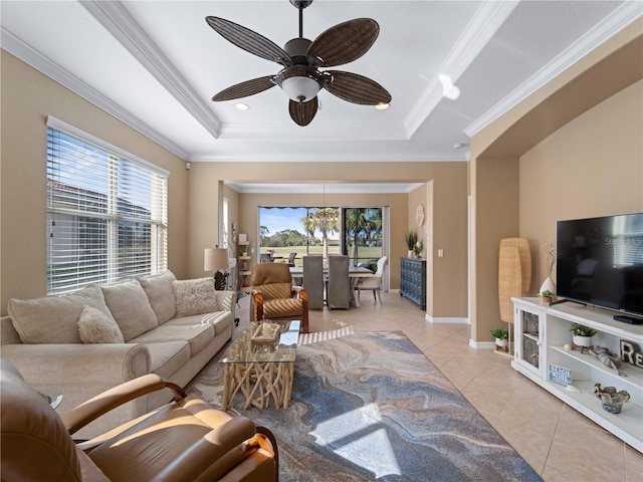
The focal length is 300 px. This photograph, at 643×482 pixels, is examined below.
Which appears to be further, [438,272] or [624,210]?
[438,272]

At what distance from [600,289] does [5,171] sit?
4.52 meters

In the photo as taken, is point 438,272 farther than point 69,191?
Yes

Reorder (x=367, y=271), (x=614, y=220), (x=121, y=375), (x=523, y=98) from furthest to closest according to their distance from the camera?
(x=367, y=271), (x=523, y=98), (x=614, y=220), (x=121, y=375)

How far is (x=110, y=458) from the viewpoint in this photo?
4.17 ft

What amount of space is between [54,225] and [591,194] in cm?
466

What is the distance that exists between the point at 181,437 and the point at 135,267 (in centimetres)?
280

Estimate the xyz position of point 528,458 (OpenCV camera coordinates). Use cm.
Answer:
(129, 135, 186)

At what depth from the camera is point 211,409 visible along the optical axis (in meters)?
1.63

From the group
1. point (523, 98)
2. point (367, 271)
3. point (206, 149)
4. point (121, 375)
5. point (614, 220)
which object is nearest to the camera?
point (121, 375)

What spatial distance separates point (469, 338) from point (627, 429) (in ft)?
6.87

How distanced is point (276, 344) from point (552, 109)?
329cm

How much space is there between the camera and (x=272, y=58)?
5.82 feet

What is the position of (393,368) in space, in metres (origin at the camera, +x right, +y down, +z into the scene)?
(0.76, 1.34, 3.17)

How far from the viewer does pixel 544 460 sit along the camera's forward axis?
72.7 inches

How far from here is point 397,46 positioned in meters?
2.45

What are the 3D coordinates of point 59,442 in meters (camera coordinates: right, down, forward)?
(-0.66, 0.51, 0.76)

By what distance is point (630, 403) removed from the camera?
226cm

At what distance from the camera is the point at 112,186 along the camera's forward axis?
3.17 m

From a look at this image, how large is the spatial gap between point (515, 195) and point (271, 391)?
11.7ft

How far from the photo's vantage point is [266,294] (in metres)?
4.68

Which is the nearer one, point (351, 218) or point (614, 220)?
point (614, 220)

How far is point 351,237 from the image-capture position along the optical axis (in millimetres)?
8461
